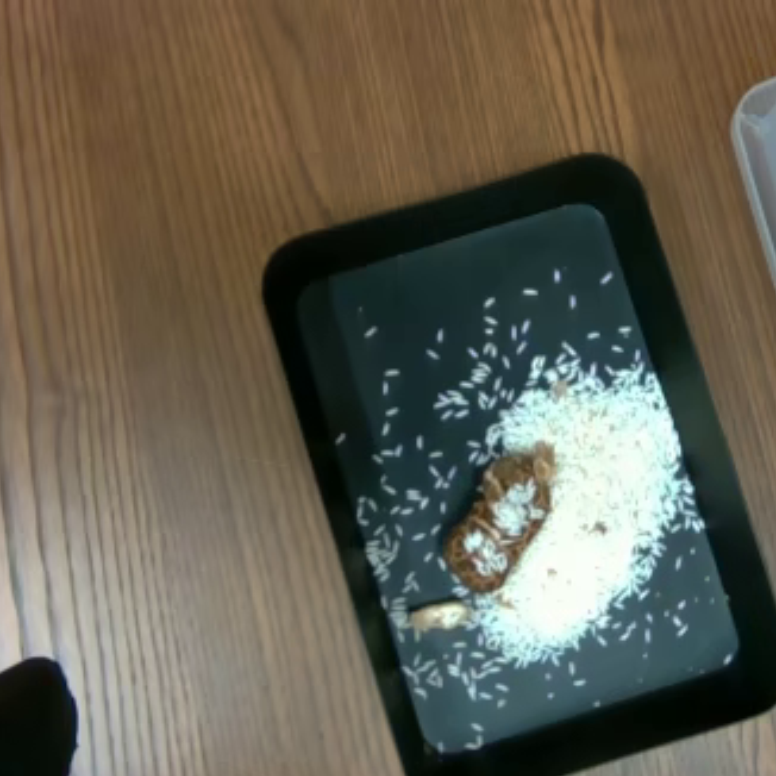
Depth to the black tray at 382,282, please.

396mm

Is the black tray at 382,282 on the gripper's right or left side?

left

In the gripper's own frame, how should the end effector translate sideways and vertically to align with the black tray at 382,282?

left by 33mm; down by 34mm

